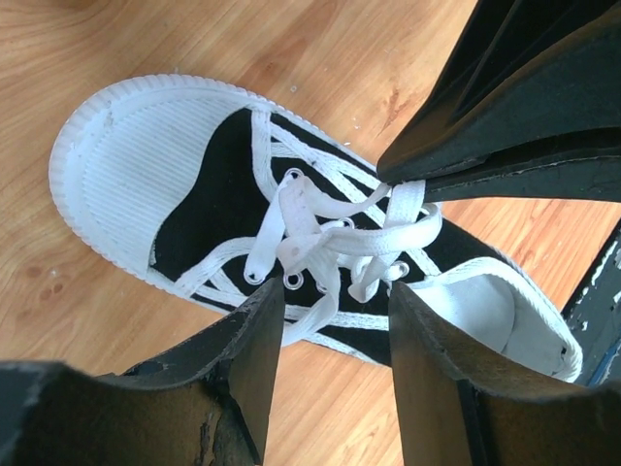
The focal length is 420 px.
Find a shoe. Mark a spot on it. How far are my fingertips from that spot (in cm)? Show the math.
Where the fingertips would meet: at (334, 286), depth ≈ 14.9 cm
Shoe: at (192, 170), depth ≈ 16.3 cm
Forward = object depth - fingertip depth = 16.3 - 14.9 = 1.4 cm
Right of the fingertips ≈ -5.5 cm
Down from the fingertips ≈ -4.3 cm
Distance = sqrt(forward^2 + right^2 + down^2) = sqrt(1.4^2 + (-5.5)^2 + (-4.3)^2) = 7.1 cm
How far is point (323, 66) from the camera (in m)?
0.221
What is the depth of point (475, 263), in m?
0.182
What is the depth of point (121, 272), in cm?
19.1
